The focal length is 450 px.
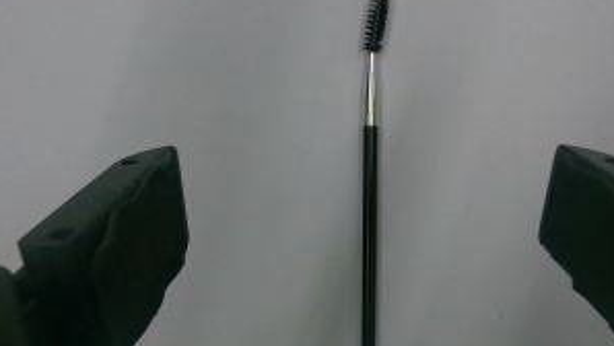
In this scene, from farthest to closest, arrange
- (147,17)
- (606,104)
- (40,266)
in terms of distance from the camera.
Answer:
(147,17)
(606,104)
(40,266)

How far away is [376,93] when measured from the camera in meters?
0.19

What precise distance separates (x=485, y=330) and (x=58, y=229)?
0.555 feet

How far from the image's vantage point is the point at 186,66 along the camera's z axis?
0.20 metres

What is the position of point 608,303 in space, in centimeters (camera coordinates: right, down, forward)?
(5.7, 2.5, 8.0)

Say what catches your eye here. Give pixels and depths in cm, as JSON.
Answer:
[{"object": "brush", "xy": [369, 209], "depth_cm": 18.6}]

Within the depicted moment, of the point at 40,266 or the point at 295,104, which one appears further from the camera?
the point at 295,104

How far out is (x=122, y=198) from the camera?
3.13 inches

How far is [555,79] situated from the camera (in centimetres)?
17.7

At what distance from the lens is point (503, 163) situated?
0.18 meters

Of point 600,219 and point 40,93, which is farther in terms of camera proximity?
point 40,93

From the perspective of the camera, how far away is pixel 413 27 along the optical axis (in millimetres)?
184

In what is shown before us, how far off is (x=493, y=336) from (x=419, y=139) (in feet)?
0.29

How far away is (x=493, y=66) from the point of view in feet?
0.59

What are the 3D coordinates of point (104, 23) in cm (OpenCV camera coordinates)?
(-8.8, -6.5, 20.2)

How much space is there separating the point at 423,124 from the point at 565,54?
2.50 inches

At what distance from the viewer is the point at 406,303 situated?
0.19m

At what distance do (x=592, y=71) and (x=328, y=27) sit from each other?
0.357 feet
